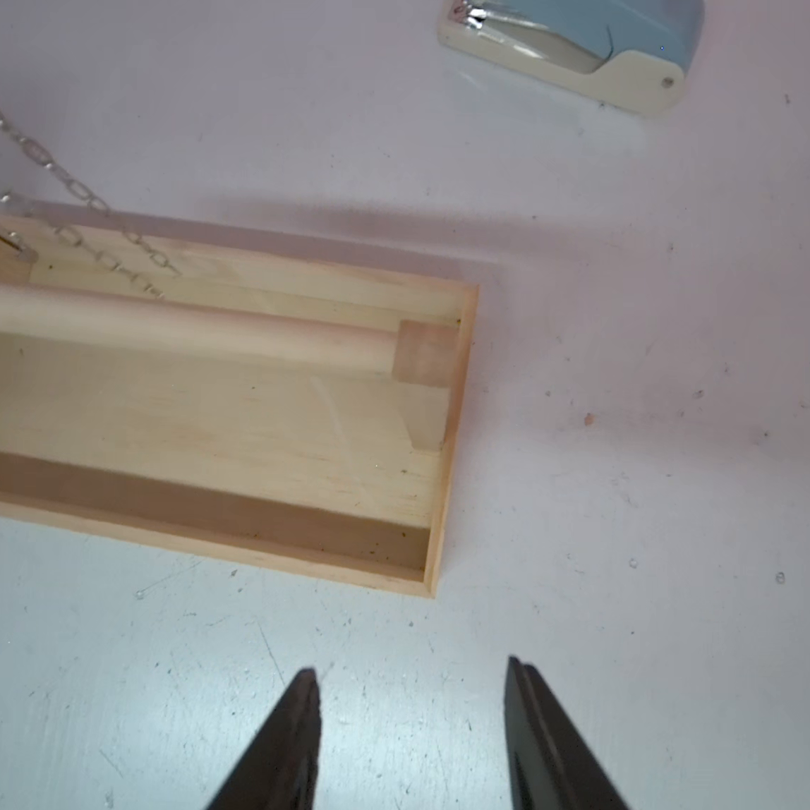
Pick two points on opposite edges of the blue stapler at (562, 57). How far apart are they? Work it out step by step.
Real size ≈ 12.3 cm
Edges: (479, 57), (693, 57)
Size in the image = 693 - 479 = 214 px
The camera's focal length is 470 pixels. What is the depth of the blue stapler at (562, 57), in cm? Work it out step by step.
Depth = focal length * real size / size in the image = 470 * 12.3 / 214 = 27.0 cm
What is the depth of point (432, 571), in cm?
22.9
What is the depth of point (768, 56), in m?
0.293
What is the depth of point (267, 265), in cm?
25.6
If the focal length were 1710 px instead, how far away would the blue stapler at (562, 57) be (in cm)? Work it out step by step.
Depth = focal length * real size / size in the image = 1710 * 12.3 / 214 = 98.3 cm
